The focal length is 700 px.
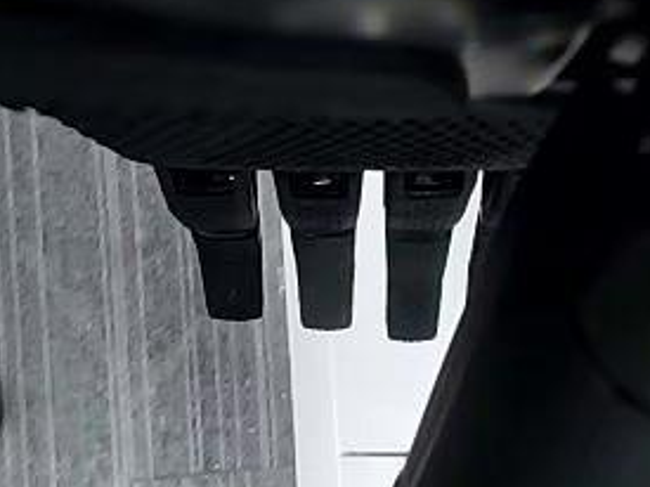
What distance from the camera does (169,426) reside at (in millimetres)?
603

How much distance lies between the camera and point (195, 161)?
8.3cm

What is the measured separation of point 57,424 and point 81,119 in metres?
0.558

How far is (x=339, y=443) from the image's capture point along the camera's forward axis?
0.568 m

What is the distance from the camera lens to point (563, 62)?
0.054 metres

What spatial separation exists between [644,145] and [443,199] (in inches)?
3.02

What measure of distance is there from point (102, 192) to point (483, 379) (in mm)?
618

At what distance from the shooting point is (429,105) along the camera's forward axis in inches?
2.50

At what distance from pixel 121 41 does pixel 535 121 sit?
3.6 cm

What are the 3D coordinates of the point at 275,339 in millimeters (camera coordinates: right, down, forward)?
(-47, 90, 663)

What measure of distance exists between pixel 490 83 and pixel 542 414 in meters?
0.028

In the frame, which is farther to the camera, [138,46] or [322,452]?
[322,452]

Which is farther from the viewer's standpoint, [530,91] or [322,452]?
[322,452]

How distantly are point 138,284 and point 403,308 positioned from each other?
0.489 meters

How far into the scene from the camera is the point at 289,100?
64 mm

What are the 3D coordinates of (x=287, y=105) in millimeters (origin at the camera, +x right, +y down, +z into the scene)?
(-3, -12, 66)

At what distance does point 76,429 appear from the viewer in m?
0.574

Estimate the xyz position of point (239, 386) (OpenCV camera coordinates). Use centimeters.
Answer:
(-7.8, 13.0, 63.7)

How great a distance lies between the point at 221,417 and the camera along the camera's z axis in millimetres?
624

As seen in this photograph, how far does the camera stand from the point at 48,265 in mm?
597
